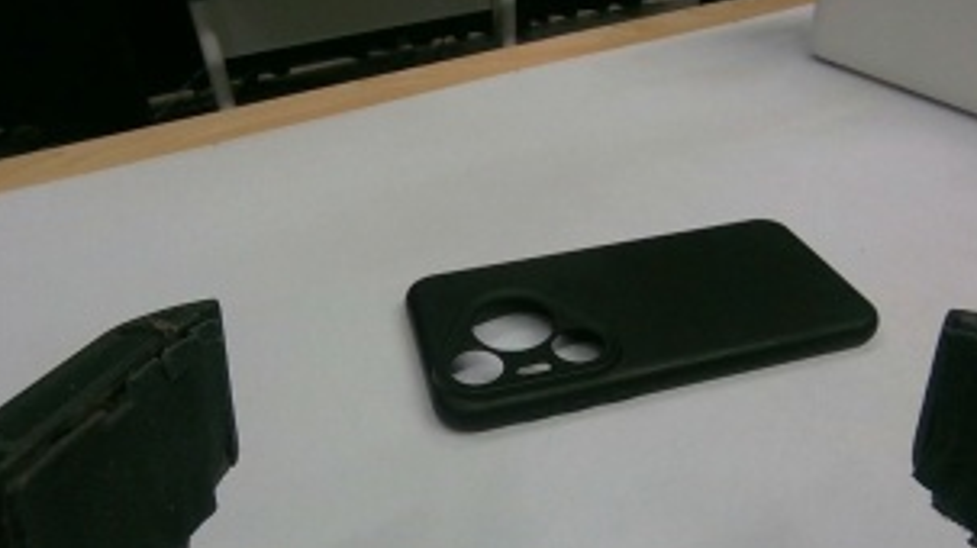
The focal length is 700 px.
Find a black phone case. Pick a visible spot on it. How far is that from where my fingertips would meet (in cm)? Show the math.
Where the fingertips would meet: pixel (569, 353), depth ≈ 11.4 cm
Black phone case: pixel (640, 317), depth ≈ 25.1 cm
Forward = object depth − fingertip depth = 25.1 − 11.4 = 13.7 cm
Right of the fingertips ≈ 3.7 cm
Down from the fingertips ≈ -0.4 cm
Straight-line distance = √(forward² + right² + down²) = √(13.7² + 3.7² + (-0.4)²) = 14.2 cm
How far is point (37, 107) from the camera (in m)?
1.630
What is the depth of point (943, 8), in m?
0.389
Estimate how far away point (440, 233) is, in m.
0.315
